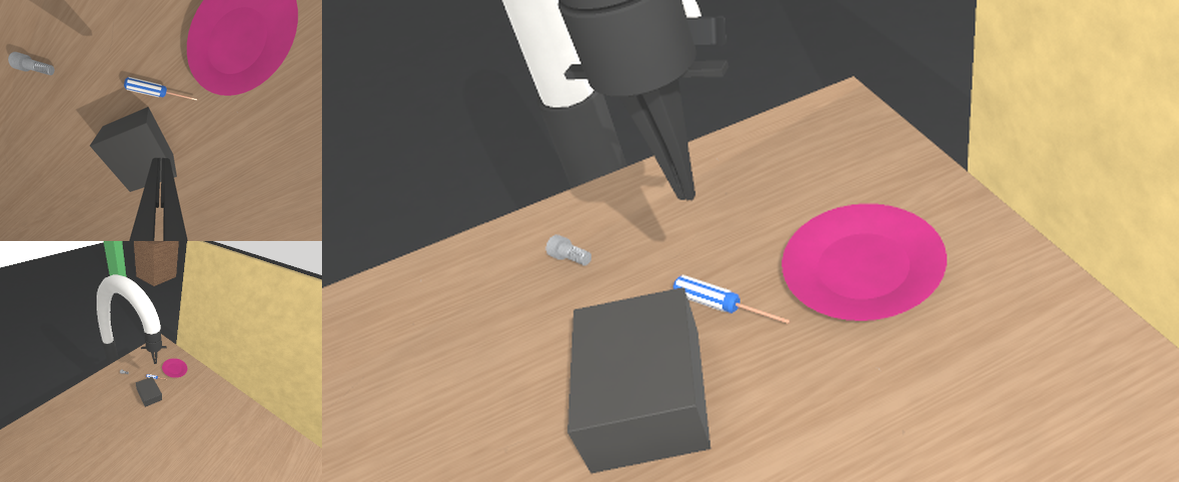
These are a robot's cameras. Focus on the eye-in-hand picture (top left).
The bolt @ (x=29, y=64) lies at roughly 20.5 centimetres from the camera.
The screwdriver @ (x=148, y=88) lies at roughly 22.8 centimetres from the camera.
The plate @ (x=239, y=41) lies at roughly 21.5 centimetres from the camera.
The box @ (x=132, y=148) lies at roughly 22.8 centimetres from the camera.
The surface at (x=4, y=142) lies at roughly 29.1 centimetres from the camera.
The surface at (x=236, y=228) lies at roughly 49.4 centimetres from the camera.
